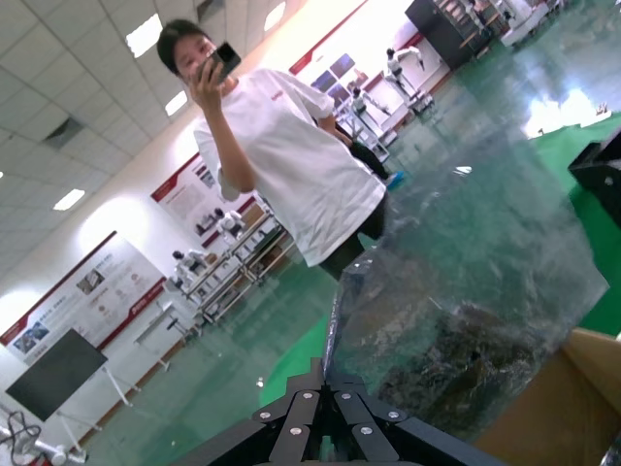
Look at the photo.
which is nearer, pixel (320, 244) or pixel (52, 320)
pixel (320, 244)

How far does the camera sit from pixel (135, 81)? [m]
5.76 metres

Tell me the distance from the viewpoint to pixel (71, 58). [m]
4.33 metres

Say how much deeper pixel (47, 95) sits than pixel (229, 130). [m]
3.36 metres

How far from the camera would you say pixel (81, 23) is? [m]
4.03 metres

